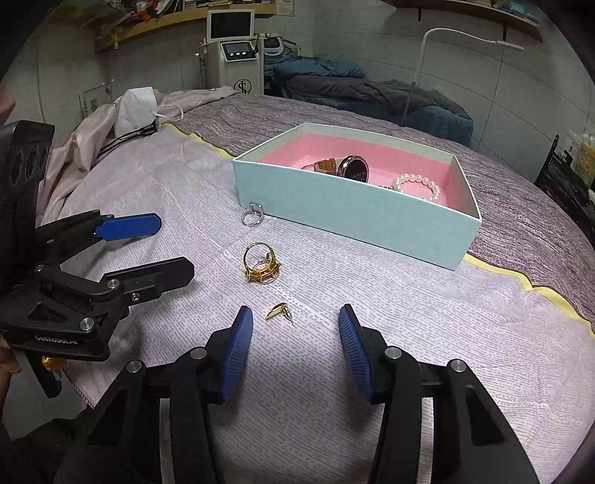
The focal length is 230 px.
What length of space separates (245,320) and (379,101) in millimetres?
1021

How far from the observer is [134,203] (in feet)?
0.677

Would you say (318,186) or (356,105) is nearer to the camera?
(318,186)

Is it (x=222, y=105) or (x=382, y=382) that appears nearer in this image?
(x=382, y=382)

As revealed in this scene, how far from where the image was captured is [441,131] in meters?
0.739

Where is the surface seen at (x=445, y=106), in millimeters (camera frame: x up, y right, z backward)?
(659, 677, -720)

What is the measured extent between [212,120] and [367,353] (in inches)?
18.41

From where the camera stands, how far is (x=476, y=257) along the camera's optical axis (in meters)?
0.153

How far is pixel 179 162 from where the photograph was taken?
0.882 feet

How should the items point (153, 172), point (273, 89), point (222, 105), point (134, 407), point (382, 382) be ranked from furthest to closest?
1. point (273, 89)
2. point (222, 105)
3. point (153, 172)
4. point (382, 382)
5. point (134, 407)

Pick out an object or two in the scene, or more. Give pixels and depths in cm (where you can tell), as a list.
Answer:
- pearl bracelet (418, 186)
- watch (350, 169): 20.5 cm
- striped bedspread (521, 209)
- small gold earring (278, 311): 12.9 cm
- silver ring (253, 215)
- light blue box (353, 220): 16.2 cm

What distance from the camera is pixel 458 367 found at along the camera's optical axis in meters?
0.060

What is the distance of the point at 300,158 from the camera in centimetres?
28.5

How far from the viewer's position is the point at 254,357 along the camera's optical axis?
0.360 feet

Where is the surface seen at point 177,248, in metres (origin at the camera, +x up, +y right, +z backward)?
(0.002, -0.094, -0.162)

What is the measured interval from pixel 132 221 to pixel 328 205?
0.158 metres

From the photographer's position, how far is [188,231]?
179 millimetres

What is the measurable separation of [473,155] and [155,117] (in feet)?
2.277
